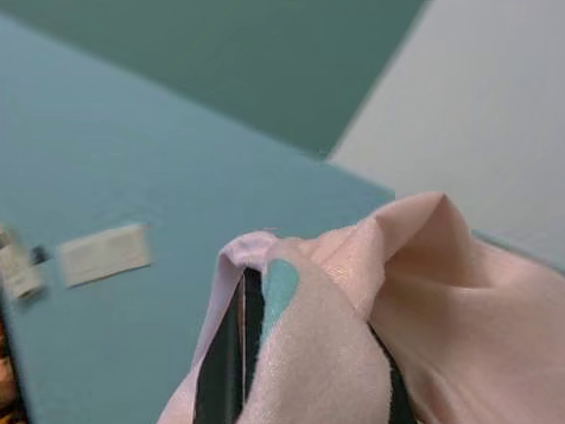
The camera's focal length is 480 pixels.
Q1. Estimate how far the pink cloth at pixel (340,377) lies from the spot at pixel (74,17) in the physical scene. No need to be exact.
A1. Going straight from the spot at pixel (74,17) to the pink cloth at pixel (340,377) covers 94 centimetres.

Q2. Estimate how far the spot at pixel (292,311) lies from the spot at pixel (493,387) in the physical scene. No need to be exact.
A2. Going straight from the spot at pixel (493,387) to the spot at pixel (292,311) covers 5 centimetres.

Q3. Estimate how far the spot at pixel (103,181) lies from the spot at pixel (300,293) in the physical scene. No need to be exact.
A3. Going straight from the spot at pixel (300,293) to the spot at pixel (103,181) covers 80 centimetres.

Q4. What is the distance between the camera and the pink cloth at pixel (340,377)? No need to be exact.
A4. The estimated depth of the pink cloth at pixel (340,377) from the camera is 6 centimetres.

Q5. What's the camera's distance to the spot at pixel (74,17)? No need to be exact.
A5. The estimated depth of the spot at pixel (74,17) from the camera is 83 centimetres.

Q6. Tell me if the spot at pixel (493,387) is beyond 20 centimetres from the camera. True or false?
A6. False

